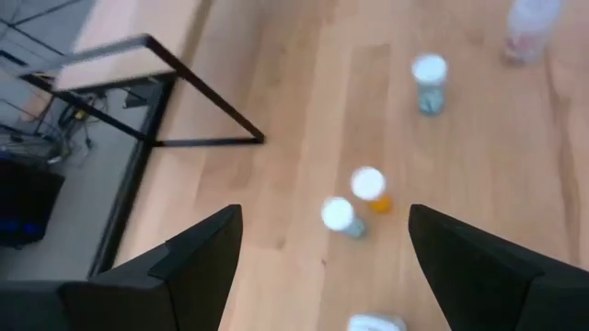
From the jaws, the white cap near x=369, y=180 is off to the right as seen in the photo.
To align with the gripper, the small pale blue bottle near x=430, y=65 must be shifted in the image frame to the left.
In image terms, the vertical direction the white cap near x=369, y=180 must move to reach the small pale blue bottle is up.
